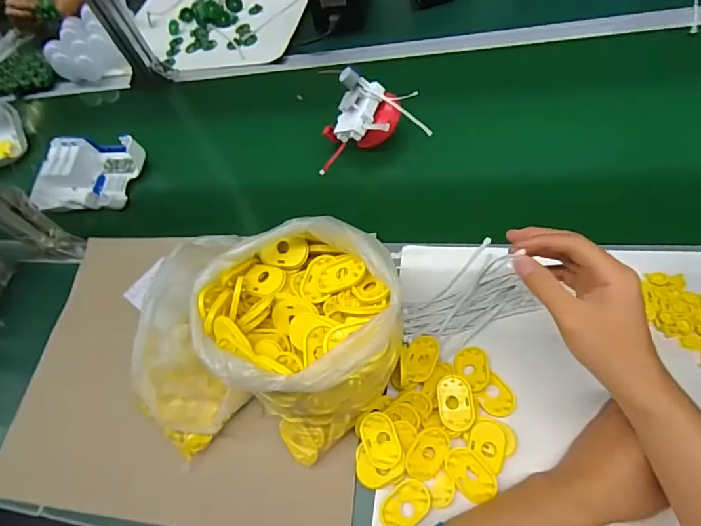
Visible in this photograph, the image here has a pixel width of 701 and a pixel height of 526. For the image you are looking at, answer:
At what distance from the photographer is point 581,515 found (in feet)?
1.239

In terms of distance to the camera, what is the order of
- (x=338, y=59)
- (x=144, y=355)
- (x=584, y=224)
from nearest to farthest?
(x=144, y=355) → (x=338, y=59) → (x=584, y=224)

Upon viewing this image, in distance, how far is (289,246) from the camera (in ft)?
1.544

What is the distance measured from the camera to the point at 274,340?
43.1 centimetres

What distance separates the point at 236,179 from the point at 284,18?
1.475 ft

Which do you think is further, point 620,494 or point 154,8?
point 154,8

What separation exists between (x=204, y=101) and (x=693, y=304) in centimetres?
99.9

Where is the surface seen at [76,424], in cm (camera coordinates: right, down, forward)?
(-44.6, 26.3, 70.4)

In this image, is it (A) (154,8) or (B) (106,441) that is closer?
(B) (106,441)

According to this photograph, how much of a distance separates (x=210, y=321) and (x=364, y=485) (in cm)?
23.1

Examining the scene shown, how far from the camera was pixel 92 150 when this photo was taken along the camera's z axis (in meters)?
0.816

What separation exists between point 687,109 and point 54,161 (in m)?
1.181

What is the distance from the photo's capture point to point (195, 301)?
43.0cm

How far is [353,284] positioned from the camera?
0.424 metres

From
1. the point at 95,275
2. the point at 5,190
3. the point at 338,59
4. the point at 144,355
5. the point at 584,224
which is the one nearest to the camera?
the point at 144,355

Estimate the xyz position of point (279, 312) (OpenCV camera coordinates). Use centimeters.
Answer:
(-7.1, 4.9, 43.2)

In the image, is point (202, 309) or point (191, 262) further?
point (191, 262)

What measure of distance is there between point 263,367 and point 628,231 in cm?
93.1

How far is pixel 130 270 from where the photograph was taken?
0.802m

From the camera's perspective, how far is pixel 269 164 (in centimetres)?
124.1

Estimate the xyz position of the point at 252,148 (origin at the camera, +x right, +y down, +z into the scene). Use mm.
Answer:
(-270, -313, 1198)

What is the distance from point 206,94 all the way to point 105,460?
794 mm

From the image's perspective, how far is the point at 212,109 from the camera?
1067 mm
